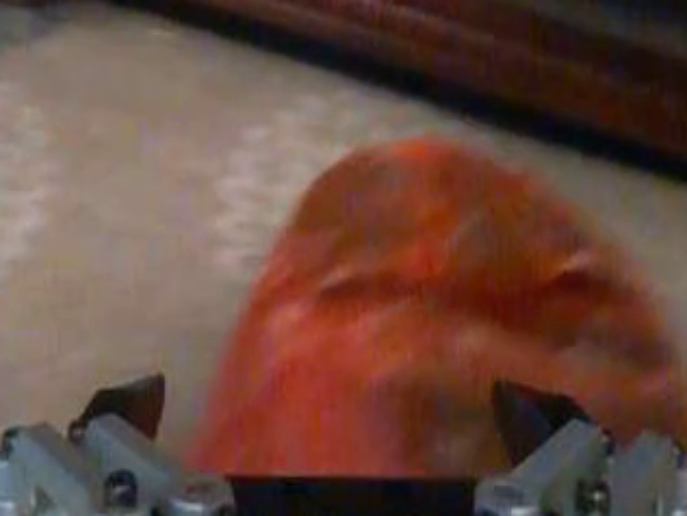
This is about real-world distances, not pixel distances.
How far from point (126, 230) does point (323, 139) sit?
0.888ft

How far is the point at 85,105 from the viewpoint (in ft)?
2.596

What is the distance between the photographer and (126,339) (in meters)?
0.629

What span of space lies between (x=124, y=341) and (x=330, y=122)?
0.369 metres

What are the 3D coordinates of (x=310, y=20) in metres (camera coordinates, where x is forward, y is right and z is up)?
(0.828, -0.040, 0.213)

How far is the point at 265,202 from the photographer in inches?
30.58

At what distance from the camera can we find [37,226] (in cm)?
67.0

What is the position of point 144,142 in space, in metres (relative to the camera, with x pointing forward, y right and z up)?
(0.782, -0.227, 0.099)

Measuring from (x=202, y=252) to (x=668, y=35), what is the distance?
571 millimetres

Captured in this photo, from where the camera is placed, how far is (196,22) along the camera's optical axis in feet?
3.087

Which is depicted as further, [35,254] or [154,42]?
[154,42]

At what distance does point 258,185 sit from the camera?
2.589 feet

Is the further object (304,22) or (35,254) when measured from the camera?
(304,22)

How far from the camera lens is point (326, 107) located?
35.75 inches

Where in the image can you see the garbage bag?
[441,306]

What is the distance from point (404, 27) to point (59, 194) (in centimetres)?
41.5

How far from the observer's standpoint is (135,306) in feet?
2.130
